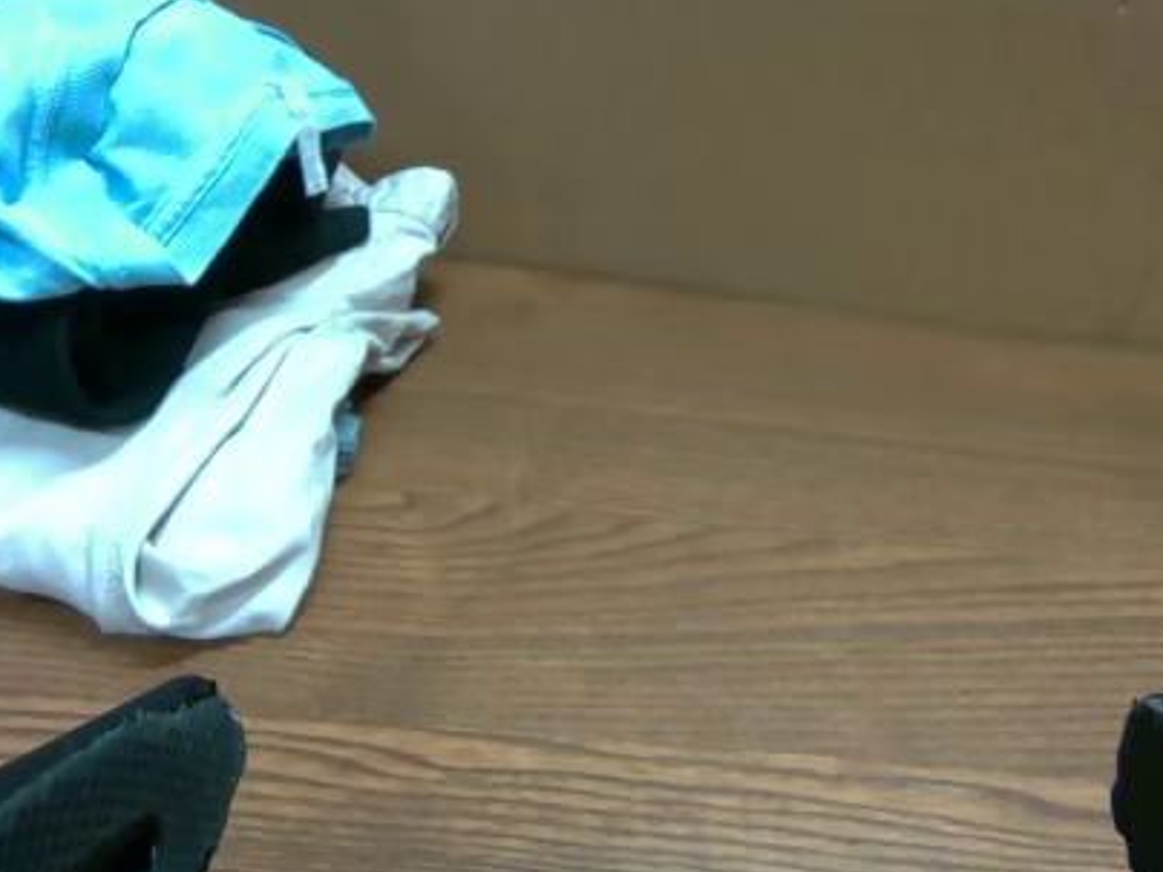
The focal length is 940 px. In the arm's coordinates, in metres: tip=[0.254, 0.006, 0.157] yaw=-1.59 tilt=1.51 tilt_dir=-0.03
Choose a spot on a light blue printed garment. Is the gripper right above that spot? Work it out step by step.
Light blue printed garment: pixel (27, 142)
Where the gripper would land: below the picture
Gap right in the picture ≈ -0.203 m
Gap up in the picture ≈ 0.224 m
Picture right, in the arm's axes = (cos(yaw), sin(yaw)) = (cos(-1.59), sin(-1.59)) = (-0.019, -1.000)
Picture up, in the arm's axes = (-sin(yaw), cos(yaw)) = (1.000, -0.019)
Move = gap right × picture right + gap up × picture up = -0.203 × (-0.019, -1.000) + 0.224 × (1.000, -0.019) = (0.228, 0.199) m
Target = tip + move = (0.254, 0.006) + (0.228, 0.199) = (0.482, 0.205) m
Distance to move = √(0.228² + 0.199²) = 0.303 m
Lined up (within 0.02 m)? 0.303 ≥ 0.02, so no
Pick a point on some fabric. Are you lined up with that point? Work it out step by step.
Fabric: pixel (148, 522)
Where the gripper would land: below the picture
Gap right in the picture ≈ -0.153 m
Gap up in the picture ≈ 0.175 m
Picture right, in the arm's axes = (cos(yaw), sin(yaw)) = (cos(-1.59), sin(-1.59)) = (-0.019, -1.000)
Picture up, in the arm's axes = (-sin(yaw), cos(yaw)) = (1.000, -0.019)
Move = gap right × picture right + gap up × picture up = -0.153 × (-0.019, -1.000) + 0.175 × (1.000, -0.019) = (0.178, 0.150) m
Target = tip + move = (0.254, 0.006) + (0.178, 0.150) = (0.432, 0.156) m
Distance to move = √(0.178² + 0.150²) = 0.233 m
Lined up (within 0.02 m)? 0.233 ≥ 0.02, so no
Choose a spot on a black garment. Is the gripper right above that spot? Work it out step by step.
Black garment: pixel (79, 355)
Where the gripper would land: below the picture
Gap right in the picture ≈ -0.184 m
Gap up in the picture ≈ 0.202 m
Picture right, in the arm's axes = (cos(yaw), sin(yaw)) = (cos(-1.59), sin(-1.59)) = (-0.019, -1.000)
Picture up, in the arm's axes = (-sin(yaw), cos(yaw)) = (1.000, -0.019)
Move = gap right × picture right + gap up × picture up = -0.184 × (-0.019, -1.000) + 0.202 × (1.000, -0.019) = (0.205, 0.180) m
Target = tip + move = (0.254, 0.006) + (0.205, 0.180) = (0.459, 0.186) m
Distance to move = √(0.205² + 0.180²) = 0.273 m
Lined up (within 0.02 m)? 0.273 ≥ 0.02, so no
